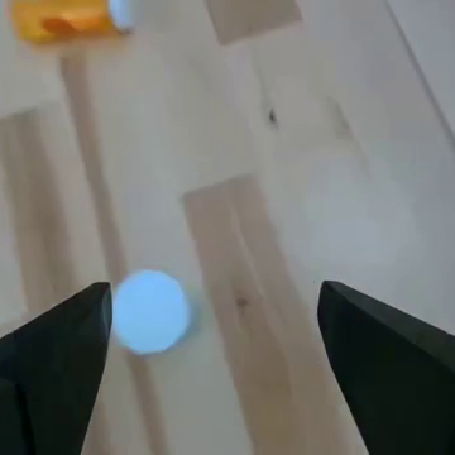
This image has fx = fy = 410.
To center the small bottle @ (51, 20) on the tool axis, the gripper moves 3.3 inches left and 3.3 inches up.
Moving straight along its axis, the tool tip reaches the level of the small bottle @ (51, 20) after 6.2 inches.
